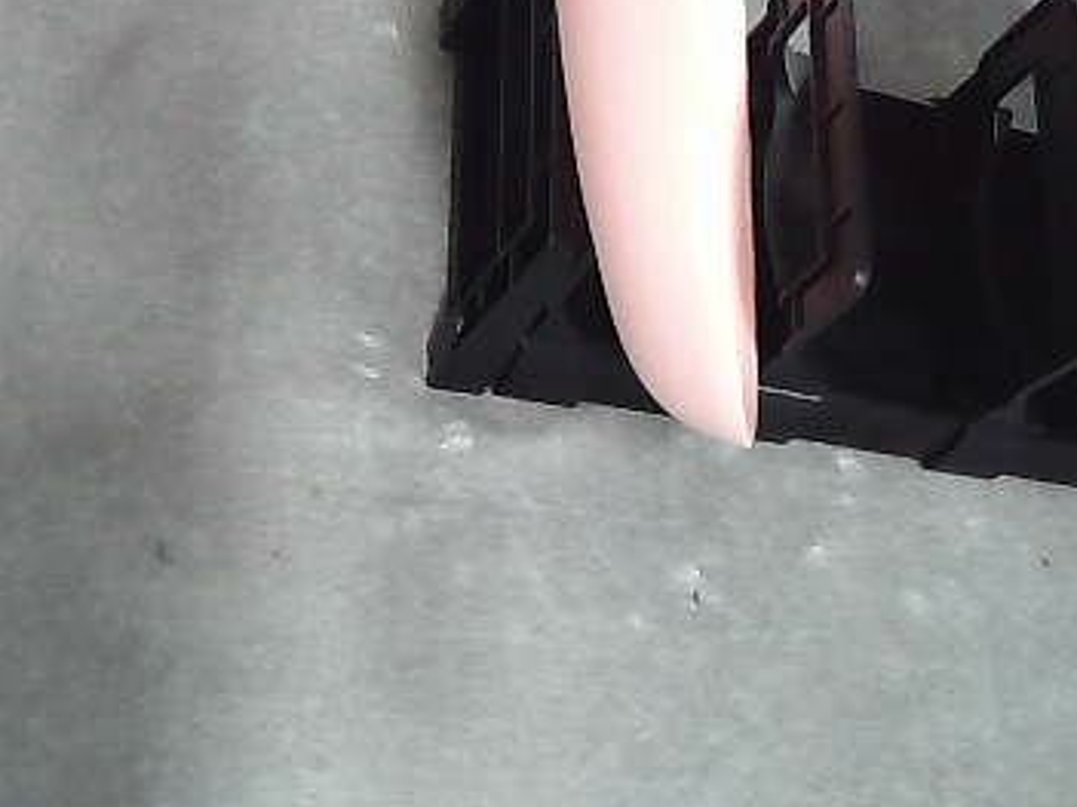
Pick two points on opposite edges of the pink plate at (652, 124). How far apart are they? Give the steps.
True size ≈ 3.2 cm
Edges: (576, 145), (751, 134)
Size in pixels = √((751 − 576)² + (145 − 134)²) = 175 px
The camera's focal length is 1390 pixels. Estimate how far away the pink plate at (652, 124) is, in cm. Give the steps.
Distance = focal length × true size / size in pixels = 1390 × 3.2 / 175 = 25.4 cm
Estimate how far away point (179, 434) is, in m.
0.34
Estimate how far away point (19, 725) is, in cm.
31.3
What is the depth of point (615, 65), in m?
0.26
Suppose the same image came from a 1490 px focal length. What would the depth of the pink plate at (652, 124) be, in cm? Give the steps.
Distance = focal length × true size / size in pixels = 1490 × 3.2 / 175 = 27.2 cm
